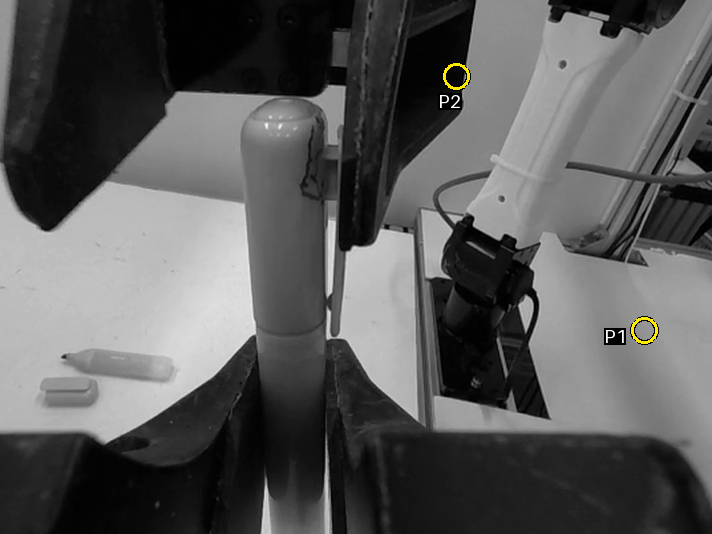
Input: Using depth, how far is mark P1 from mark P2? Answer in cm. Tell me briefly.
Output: Around 67.0cm, point to point.
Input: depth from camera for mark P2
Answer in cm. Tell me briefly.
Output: I'd say 13.7cm.
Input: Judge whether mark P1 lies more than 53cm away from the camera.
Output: Yes
